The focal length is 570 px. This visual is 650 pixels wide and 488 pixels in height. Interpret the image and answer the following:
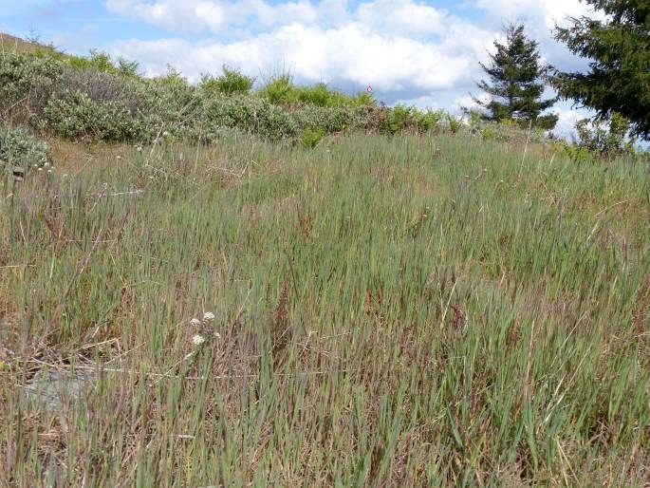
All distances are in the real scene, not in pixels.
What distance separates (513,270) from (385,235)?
0.69m

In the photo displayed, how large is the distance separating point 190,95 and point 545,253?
8.39 m

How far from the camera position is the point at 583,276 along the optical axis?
2.87m

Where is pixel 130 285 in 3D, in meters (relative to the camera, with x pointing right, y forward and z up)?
(-0.83, 2.45, -0.18)

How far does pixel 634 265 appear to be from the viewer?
283cm

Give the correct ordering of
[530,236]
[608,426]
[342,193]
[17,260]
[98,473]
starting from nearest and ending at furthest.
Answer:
[98,473] < [608,426] < [17,260] < [530,236] < [342,193]

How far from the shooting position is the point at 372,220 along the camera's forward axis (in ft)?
11.3

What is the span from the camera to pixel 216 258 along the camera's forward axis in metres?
2.81

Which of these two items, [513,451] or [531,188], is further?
[531,188]

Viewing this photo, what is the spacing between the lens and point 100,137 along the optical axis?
7.73 meters

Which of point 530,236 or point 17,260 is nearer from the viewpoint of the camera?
point 17,260

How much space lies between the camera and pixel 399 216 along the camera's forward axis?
11.8 feet

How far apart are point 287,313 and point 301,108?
10199 mm

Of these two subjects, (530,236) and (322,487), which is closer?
(322,487)

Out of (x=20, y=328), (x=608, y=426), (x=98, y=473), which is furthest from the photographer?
(x=20, y=328)

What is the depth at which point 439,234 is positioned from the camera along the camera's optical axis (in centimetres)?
319

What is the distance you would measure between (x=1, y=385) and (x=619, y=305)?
2360mm

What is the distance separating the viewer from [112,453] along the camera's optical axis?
153 cm

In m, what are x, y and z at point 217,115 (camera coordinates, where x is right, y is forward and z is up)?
(-1.72, 9.20, 2.06)

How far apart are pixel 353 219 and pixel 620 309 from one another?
1.48 metres

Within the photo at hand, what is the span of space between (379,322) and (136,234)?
1.45 meters

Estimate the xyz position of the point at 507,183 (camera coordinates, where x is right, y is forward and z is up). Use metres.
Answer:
(1.53, 4.82, 0.50)

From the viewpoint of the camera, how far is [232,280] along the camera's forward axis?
2.62 meters
